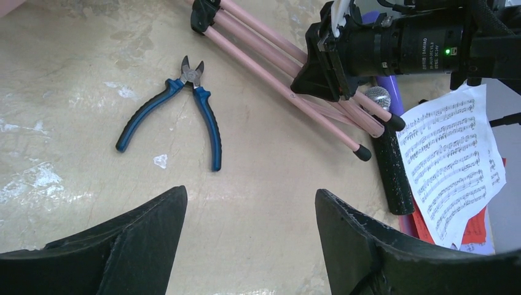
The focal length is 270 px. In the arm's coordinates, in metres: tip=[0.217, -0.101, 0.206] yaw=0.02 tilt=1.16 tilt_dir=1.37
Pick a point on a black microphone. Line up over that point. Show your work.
Black microphone: at (397, 188)
Going straight down, the gripper lands at: (183, 207)
Offset right in the image ≈ 0.360 m
Offset up in the image ≈ 0.042 m
Image right, in the arm's axes = (cos(yaw), sin(yaw)) = (cos(0.02), sin(0.02)) = (1.000, 0.020)
Image up, in the arm's axes = (-sin(yaw), cos(yaw)) = (-0.020, 1.000)
Move = offset right × image right + offset up × image up = 0.360 × (1.000, 0.020) + 0.042 × (-0.020, 1.000) = (0.359, 0.049) m
New position = tip + move = (0.217, -0.101) + (0.359, 0.049) = (0.576, -0.052) m
Length of the move = √(0.359² + 0.049²) = 0.362 m
Lined up already (within 0.02 m)? 0.362 ≥ 0.02, so no
